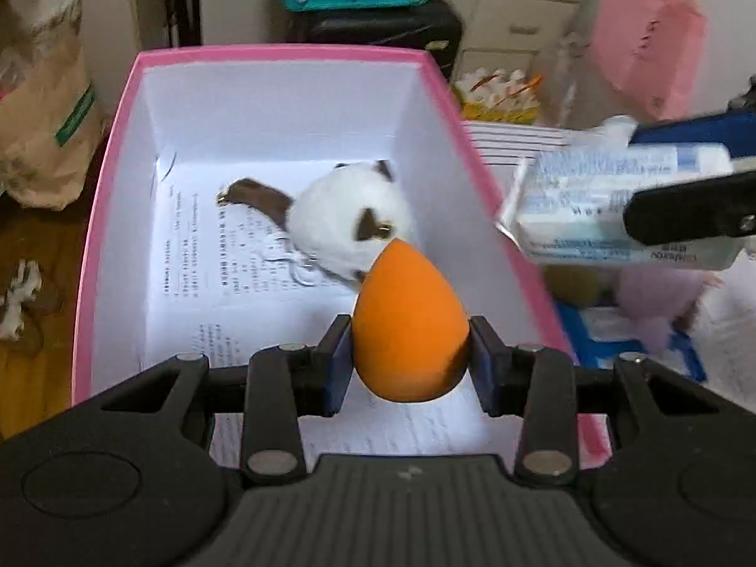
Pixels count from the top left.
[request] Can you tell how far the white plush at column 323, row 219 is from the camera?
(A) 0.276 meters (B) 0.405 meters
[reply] A
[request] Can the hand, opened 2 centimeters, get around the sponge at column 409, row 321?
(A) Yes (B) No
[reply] B
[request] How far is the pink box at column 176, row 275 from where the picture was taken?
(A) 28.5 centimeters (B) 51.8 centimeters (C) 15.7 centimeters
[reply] A
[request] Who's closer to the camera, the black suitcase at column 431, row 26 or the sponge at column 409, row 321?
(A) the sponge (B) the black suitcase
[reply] A
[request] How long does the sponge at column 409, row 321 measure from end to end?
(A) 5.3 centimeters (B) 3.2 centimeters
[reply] A
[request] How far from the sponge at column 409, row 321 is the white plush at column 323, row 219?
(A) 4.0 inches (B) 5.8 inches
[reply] B
